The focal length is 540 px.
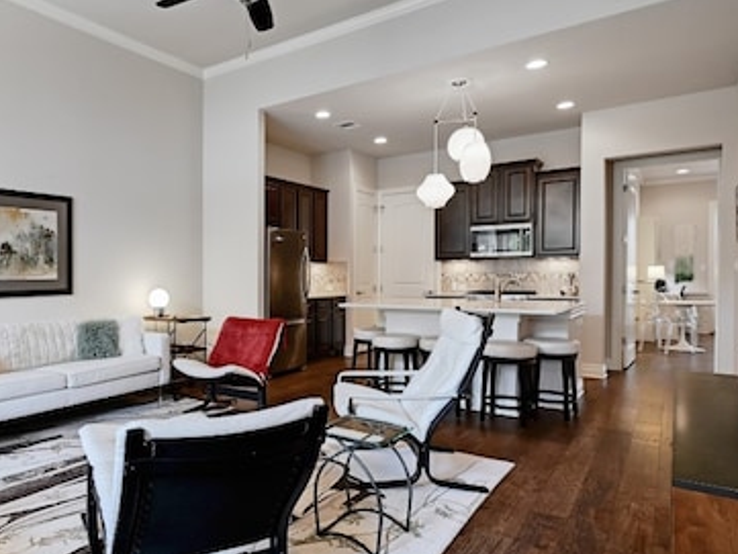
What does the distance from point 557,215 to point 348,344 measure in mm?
3380

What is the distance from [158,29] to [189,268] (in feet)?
8.57

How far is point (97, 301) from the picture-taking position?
5048mm

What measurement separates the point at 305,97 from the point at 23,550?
15.6 feet

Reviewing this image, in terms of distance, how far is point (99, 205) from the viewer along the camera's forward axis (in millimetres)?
5061

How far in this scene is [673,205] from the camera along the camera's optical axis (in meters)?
12.0

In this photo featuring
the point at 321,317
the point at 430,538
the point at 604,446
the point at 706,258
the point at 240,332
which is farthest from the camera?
the point at 706,258

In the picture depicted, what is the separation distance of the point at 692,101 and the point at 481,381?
3.74m

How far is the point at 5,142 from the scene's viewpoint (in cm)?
418

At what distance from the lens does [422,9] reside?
16.3 feet

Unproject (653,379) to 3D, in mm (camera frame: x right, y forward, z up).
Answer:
(3148, 7163, -1171)

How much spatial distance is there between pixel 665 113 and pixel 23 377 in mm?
6774

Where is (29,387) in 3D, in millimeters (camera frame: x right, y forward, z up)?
(-2530, 3635, -828)

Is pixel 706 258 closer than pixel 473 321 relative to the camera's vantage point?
No

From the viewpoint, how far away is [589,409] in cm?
547

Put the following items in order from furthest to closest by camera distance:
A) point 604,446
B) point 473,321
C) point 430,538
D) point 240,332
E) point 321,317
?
1. point 321,317
2. point 240,332
3. point 604,446
4. point 473,321
5. point 430,538

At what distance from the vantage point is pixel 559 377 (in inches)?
226

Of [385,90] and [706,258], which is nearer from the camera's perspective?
[385,90]

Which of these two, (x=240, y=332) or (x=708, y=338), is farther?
(x=708, y=338)

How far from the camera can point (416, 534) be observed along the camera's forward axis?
2748 millimetres

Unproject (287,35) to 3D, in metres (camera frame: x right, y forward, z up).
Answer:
(-0.88, 5.52, 2.50)

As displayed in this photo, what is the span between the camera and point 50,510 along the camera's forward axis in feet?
8.63

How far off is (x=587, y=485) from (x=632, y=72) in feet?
12.7
